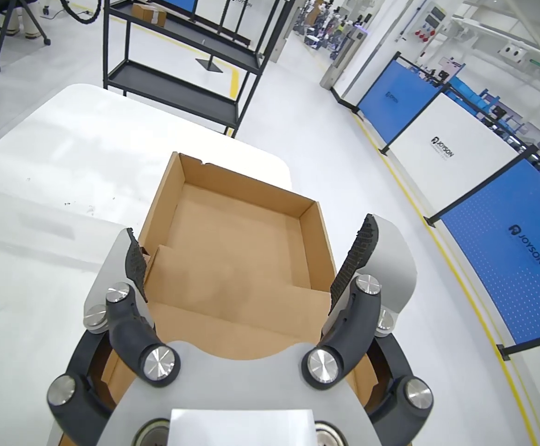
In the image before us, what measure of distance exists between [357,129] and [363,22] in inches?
97.79

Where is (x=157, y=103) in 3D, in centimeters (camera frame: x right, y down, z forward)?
(-88.1, -90.4, 161.2)

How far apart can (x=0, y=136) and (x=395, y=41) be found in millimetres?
5128

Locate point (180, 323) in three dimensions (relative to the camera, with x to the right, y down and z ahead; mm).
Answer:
(-105, 116, 249)

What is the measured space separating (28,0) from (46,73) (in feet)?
1.793

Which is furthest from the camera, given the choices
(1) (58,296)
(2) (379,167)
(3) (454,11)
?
(3) (454,11)

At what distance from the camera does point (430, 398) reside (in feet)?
0.222

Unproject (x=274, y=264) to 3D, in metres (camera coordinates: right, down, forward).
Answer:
(0.001, 0.083, 0.424)

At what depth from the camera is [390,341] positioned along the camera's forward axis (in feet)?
0.278

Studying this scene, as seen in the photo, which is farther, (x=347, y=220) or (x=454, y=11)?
(x=454, y=11)

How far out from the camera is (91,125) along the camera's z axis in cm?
41.8

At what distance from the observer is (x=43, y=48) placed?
4.882 feet

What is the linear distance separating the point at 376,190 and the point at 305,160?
2.913 feet

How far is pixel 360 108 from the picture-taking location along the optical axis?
4274 millimetres

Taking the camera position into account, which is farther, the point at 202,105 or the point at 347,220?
the point at 347,220

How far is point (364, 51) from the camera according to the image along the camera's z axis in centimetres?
392.4

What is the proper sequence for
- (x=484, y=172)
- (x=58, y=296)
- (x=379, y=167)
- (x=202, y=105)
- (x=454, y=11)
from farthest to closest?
(x=454, y=11) → (x=379, y=167) → (x=484, y=172) → (x=202, y=105) → (x=58, y=296)

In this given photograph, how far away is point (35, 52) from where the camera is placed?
1.424m

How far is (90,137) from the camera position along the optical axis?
400 millimetres

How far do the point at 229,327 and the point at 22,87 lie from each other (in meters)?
2.052

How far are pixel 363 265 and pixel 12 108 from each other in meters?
1.951

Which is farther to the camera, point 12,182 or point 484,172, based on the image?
point 484,172

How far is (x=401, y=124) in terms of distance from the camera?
11.132 ft
